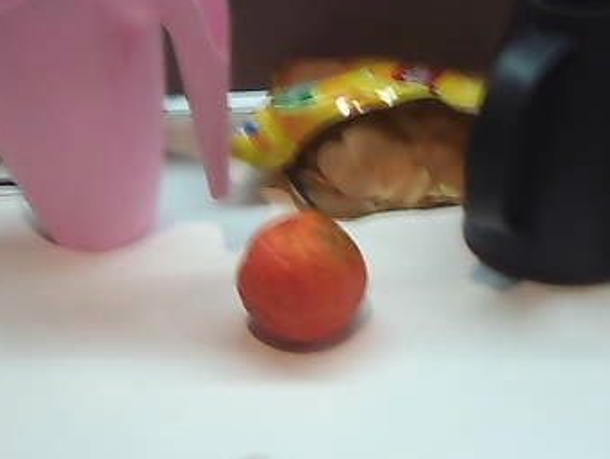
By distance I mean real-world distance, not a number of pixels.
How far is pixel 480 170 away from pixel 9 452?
28.9cm

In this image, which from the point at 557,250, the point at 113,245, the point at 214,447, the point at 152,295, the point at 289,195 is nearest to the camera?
the point at 214,447

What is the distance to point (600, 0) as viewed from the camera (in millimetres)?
437

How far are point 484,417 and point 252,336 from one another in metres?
0.142

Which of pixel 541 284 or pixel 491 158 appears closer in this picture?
pixel 491 158

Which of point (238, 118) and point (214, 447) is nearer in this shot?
point (214, 447)

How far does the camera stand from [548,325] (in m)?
0.465

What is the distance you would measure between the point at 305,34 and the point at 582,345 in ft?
1.259

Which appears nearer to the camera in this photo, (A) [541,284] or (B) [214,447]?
(B) [214,447]

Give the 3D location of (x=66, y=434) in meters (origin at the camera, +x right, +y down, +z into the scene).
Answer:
(-0.124, 0.107, 0.420)

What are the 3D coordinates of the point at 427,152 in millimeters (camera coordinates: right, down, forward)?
(89, -56, 595)

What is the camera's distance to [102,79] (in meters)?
0.484

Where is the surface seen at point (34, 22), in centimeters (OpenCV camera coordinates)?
(-15.2, -11.6, 45.5)

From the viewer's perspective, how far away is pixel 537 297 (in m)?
0.487

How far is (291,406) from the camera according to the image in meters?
0.426

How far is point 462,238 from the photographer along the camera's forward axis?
0.549 m

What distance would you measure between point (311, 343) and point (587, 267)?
16.9 cm

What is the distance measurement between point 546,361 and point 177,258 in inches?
9.92

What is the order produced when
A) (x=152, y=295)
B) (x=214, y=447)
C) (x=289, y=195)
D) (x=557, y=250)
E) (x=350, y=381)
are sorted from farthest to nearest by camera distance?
(x=289, y=195) > (x=152, y=295) > (x=557, y=250) > (x=350, y=381) > (x=214, y=447)

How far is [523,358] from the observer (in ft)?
1.454

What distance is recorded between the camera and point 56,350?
0.479 meters

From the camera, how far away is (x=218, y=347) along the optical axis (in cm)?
47.1

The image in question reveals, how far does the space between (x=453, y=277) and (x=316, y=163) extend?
151 mm
